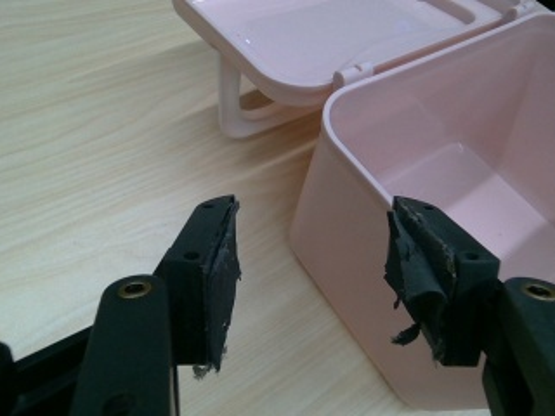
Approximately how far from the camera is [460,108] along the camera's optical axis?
11.33 inches

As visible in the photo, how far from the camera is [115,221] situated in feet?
0.864

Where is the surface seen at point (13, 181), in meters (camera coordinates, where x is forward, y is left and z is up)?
(0.268, 0.189, 0.019)

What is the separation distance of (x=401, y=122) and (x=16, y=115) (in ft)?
0.966

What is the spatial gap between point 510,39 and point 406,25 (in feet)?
0.226

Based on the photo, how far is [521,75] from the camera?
0.272 metres

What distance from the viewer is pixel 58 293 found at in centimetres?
23.3

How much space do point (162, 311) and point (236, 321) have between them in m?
0.184

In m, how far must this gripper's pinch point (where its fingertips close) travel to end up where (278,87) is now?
0.102

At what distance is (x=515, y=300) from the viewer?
6.6 centimetres

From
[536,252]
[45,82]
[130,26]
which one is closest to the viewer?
[536,252]

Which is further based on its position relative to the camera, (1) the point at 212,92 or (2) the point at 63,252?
(1) the point at 212,92

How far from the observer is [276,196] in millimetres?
292

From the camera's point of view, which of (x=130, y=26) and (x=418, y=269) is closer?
(x=418, y=269)

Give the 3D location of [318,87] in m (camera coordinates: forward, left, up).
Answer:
(0.186, -0.020, 0.060)

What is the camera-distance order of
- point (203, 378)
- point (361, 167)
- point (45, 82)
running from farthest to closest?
point (45, 82)
point (203, 378)
point (361, 167)

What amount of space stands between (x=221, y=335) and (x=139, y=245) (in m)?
0.192

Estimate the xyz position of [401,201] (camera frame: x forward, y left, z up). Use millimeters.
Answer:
(104, -34, 2)

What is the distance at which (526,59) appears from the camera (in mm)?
263

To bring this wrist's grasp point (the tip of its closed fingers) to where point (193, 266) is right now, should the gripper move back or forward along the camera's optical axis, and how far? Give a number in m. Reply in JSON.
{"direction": "back", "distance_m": 0.039}

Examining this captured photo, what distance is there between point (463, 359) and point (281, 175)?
0.235 meters

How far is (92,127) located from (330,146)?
0.223 meters

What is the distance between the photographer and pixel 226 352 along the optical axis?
229 millimetres

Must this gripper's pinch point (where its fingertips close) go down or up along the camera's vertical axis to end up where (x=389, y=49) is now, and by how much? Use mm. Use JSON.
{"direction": "up", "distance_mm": 100}

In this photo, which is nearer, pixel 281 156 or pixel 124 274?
pixel 124 274

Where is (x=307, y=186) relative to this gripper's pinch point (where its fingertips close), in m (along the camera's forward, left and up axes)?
(0.095, -0.005, 0.018)

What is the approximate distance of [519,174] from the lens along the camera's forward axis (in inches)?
12.33
